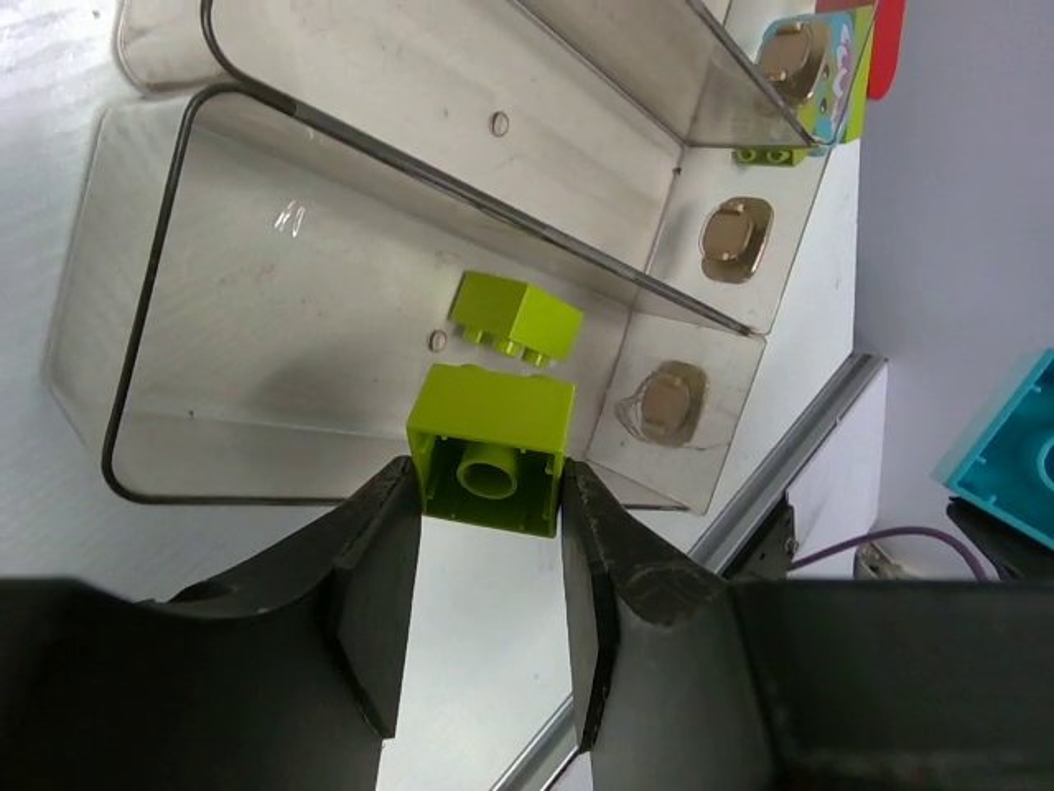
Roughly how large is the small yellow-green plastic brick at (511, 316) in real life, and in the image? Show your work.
Real size ≈ 4.5 cm
Edges: (456, 296), (573, 340)
Apparent size = √((573 - 456)² + (340 - 296)²) = 125 px
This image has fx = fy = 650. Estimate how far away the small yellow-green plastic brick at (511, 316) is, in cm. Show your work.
Depth = focal length · real size / apparent size = 650 · 4.5 / 125 = 23.4 cm
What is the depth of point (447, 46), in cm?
20.4
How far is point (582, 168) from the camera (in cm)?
25.9
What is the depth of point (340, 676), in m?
0.080
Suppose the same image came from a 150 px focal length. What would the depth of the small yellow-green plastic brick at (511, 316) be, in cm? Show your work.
Depth = focal length · real size / apparent size = 150 · 4.5 / 125 = 5.4 cm
